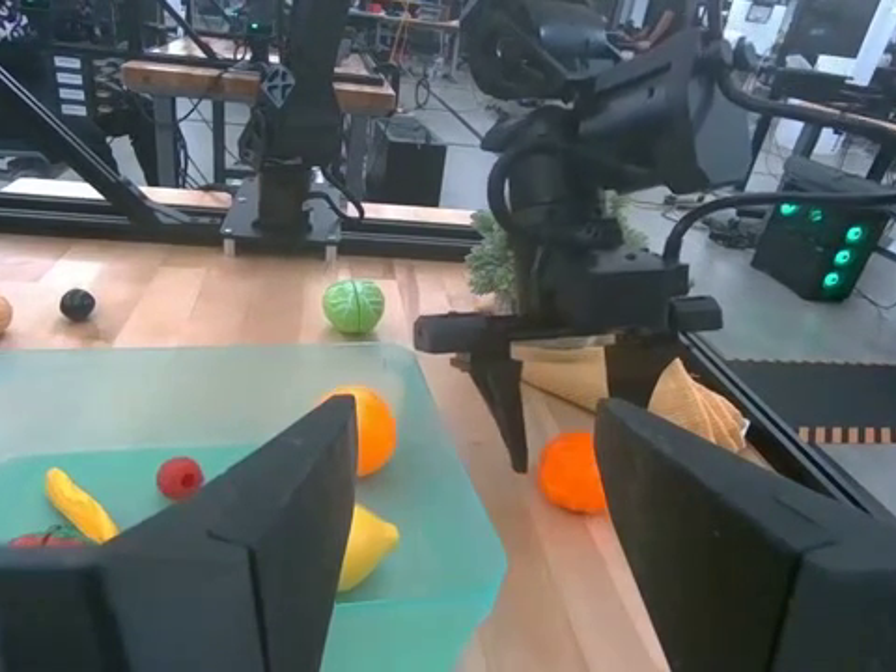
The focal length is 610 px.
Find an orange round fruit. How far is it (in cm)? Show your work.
Position in the image: (570, 476)
Edges: (560, 436), (577, 513)
Size in the image = sqrt((577 - 560)**2 + (513 - 436)**2) = 79 px
True size ~ 4.6 cm
Depth = focal length * true size / size in the image = 610 * 4.6 / 79 = 35.5 cm
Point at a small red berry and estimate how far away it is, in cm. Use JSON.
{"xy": [180, 475], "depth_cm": 33.2}
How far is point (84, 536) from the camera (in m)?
0.307
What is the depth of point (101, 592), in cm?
3.7
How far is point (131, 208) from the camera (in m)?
0.623
